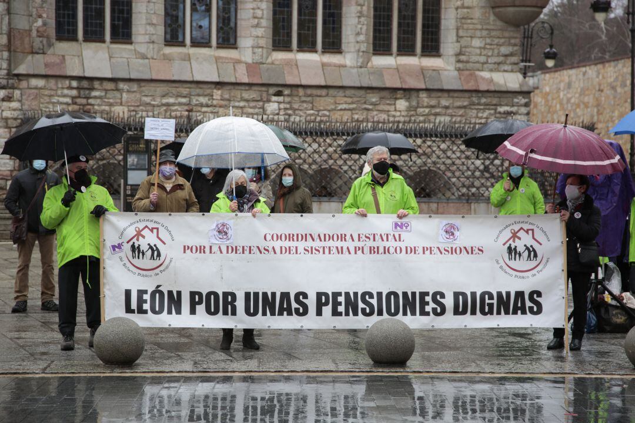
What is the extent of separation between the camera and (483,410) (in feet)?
40.3

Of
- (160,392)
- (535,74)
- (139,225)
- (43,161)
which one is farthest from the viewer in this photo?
(535,74)

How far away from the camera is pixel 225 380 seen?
45.7ft

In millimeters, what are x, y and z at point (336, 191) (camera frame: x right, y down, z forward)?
(424, -450, 38539)

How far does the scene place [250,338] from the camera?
16660mm

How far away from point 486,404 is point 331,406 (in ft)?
3.89

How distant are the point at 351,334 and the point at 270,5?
23766 mm

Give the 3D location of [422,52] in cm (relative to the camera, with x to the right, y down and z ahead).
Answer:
(268, -407, 4311)

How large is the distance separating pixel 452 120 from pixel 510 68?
2101 mm

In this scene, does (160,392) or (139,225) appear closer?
(160,392)

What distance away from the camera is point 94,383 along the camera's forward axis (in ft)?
45.0

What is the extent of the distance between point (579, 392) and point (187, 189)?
6980 mm

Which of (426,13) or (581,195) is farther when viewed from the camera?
(426,13)

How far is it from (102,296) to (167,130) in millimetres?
2773

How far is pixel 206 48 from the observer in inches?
1622

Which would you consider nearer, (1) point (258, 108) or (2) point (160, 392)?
(2) point (160, 392)

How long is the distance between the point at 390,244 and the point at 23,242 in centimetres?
666

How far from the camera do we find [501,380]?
14170mm

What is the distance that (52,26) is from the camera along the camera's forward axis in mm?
39470

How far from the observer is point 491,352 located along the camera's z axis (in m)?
16.6

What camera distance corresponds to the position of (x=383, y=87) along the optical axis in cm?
4190

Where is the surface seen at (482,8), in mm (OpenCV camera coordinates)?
(4169, -5135, 42602)

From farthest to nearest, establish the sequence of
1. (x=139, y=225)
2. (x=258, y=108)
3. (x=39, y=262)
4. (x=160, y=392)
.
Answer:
(x=258, y=108), (x=39, y=262), (x=139, y=225), (x=160, y=392)
